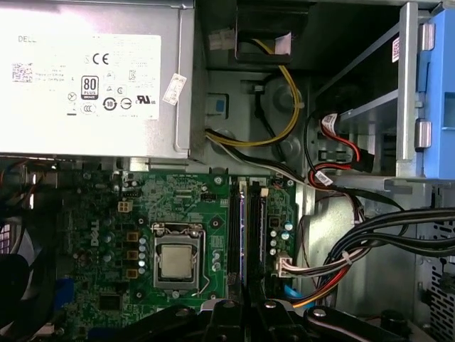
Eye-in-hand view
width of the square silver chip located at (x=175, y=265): 3.1 centimeters
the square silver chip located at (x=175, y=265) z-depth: 27.8 centimeters
